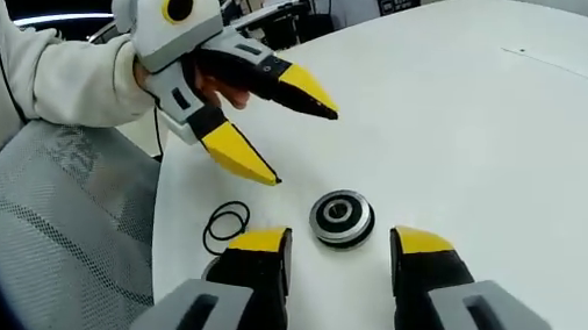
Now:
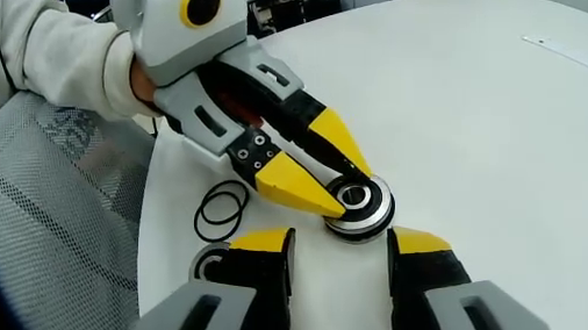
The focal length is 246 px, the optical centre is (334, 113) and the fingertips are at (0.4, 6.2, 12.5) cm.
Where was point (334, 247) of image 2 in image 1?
[324, 253]
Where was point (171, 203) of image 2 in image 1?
[180, 220]
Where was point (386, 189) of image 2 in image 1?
[366, 205]
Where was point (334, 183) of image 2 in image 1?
[321, 199]
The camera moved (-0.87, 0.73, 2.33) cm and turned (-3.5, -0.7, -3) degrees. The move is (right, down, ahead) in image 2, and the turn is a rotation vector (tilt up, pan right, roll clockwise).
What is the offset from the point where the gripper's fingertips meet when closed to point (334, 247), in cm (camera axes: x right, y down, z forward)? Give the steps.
Same point in image 1: (324, 253)
Lens distortion: too large to triangulate
Depth by eye ≈ 12.6 cm
Right of the camera ≈ 0.0 cm
Down from the camera ≈ 7.7 cm
From the fingertips = (right, down, depth) - fingertips = (0.0, 7.7, 12.6) - (0.4, 6.2, 12.5) = (-0.4, 1.5, 0.1) cm
Would closing now pinch that exact spot? maybe
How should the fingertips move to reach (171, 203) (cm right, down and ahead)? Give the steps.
Same point in image 1: (180, 220)
Lens distortion: too large to triangulate
Depth by eye ≈ 17.2 cm
Right of the camera ≈ -14.5 cm
Down from the camera ≈ 8.0 cm
From the fingertips = (right, down, depth) - fingertips = (-14.5, 8.0, 17.2) - (0.4, 6.2, 12.5) = (-14.9, 1.8, 4.7) cm
Would closing now pinch that exact spot? no
